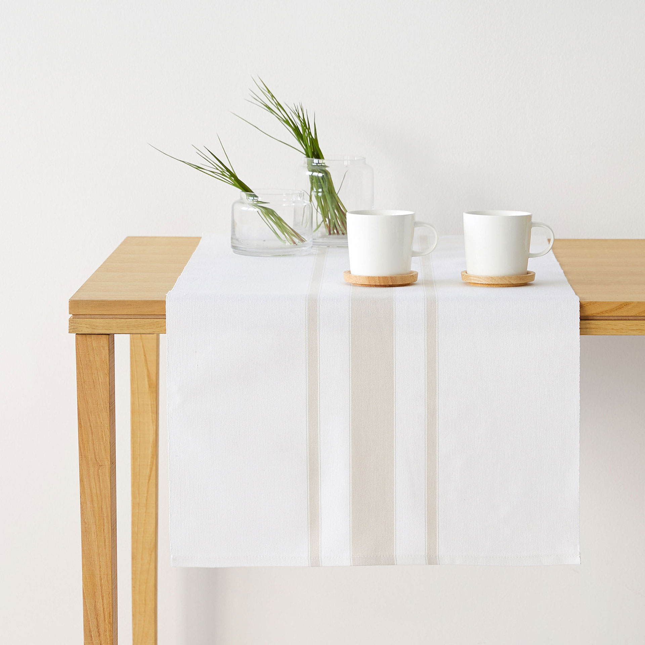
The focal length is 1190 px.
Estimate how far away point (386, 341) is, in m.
1.252
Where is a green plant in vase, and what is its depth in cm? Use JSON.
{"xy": [311, 153], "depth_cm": 157.2}
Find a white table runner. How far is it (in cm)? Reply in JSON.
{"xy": [370, 413], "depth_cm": 126.5}
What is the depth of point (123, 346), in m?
1.814
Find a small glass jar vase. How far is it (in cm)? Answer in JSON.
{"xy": [335, 194], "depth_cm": 155.4}
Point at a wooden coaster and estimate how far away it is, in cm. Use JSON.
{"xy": [381, 279], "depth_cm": 130.5}
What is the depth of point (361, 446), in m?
1.271
